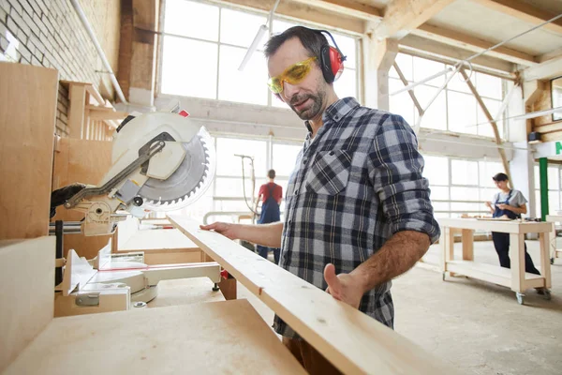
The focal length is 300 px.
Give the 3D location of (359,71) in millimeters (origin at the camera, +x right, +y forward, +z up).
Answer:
(1905, 7250, 2818)

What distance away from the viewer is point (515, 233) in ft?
10.4

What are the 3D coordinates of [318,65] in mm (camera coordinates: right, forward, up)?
(139, 1090, 448)

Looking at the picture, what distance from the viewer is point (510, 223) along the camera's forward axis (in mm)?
3209

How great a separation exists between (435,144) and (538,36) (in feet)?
11.4

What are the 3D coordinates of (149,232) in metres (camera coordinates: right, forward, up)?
(-1.49, 3.37, -0.50)

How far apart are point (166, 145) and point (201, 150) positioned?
0.51 feet

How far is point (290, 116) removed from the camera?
22.6 ft

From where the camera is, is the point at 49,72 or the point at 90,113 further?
the point at 90,113

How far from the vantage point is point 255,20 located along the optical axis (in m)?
6.69

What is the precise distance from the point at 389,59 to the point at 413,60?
2564 millimetres

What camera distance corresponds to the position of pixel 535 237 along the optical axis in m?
8.91

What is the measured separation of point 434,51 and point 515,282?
670 centimetres

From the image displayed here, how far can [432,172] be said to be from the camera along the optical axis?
847 centimetres

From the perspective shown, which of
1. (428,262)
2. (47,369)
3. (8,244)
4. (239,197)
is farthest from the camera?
(239,197)

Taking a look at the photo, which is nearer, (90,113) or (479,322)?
(479,322)

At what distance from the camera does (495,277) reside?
3.43 metres

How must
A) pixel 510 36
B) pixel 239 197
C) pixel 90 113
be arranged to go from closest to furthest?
pixel 90 113 < pixel 239 197 < pixel 510 36

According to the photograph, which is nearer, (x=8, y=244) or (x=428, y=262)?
(x=8, y=244)

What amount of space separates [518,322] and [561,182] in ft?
34.6

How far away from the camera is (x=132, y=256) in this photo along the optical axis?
2.19 meters

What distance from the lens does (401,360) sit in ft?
1.36

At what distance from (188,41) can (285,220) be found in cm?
630
